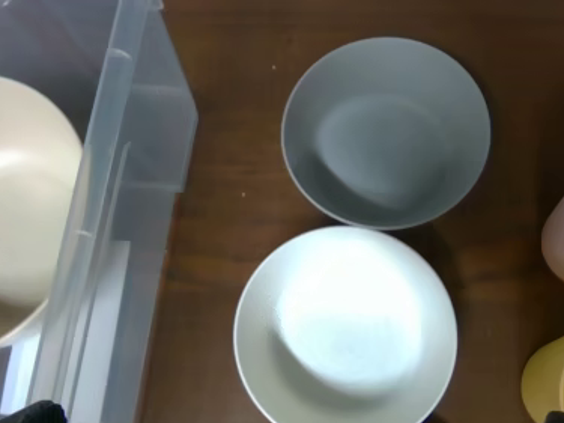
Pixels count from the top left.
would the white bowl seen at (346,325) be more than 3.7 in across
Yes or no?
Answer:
yes
